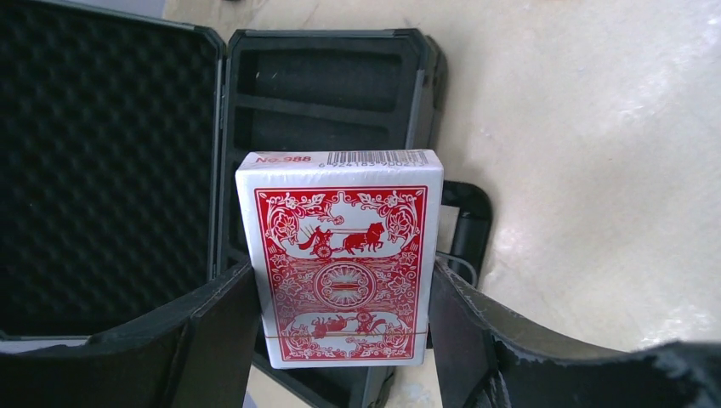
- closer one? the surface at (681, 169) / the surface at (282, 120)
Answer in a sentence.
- The surface at (681, 169) is closest.
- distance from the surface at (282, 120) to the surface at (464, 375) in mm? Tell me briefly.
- Around 290 mm.
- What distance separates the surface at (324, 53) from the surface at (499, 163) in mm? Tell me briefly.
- approx 163 mm
